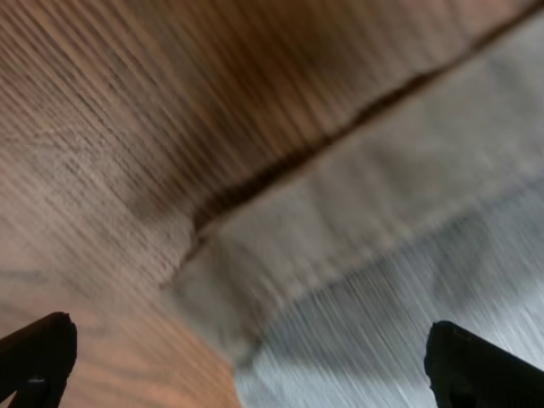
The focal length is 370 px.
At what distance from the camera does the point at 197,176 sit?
0.11 metres

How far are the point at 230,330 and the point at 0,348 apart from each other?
7.9 centimetres

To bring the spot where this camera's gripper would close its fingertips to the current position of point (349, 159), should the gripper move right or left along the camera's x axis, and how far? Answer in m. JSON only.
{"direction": "right", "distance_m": 0.028}

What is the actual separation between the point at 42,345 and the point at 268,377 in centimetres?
9.1

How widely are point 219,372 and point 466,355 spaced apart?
9.5 cm

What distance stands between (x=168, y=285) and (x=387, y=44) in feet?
0.33

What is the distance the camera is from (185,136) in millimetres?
106

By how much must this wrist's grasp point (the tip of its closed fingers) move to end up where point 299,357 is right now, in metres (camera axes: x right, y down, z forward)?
(0.016, 0.025, 0.046)

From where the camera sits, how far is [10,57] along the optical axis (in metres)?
0.10

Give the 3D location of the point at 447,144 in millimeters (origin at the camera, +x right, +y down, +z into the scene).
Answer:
(50, -17, 108)

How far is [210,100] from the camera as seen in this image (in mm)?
102

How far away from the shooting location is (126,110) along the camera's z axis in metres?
0.10

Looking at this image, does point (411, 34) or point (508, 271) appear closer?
point (411, 34)

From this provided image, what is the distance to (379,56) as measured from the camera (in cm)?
9.8

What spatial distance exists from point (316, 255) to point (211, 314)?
4.4 centimetres

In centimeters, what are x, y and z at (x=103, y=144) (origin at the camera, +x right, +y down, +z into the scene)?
(-5.0, -1.8, 10.7)

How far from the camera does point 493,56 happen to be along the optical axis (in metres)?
0.10

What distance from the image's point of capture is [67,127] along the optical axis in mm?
105

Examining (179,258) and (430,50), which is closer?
(430,50)

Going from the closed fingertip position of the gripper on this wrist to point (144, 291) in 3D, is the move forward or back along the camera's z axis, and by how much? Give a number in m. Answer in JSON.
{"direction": "forward", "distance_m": 0.033}

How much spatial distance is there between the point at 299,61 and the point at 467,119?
0.164ft

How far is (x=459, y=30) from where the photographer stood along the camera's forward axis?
96mm

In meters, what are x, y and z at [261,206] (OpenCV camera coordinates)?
(-0.004, 0.001, 0.116)

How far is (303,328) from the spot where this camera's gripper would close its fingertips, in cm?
4.5
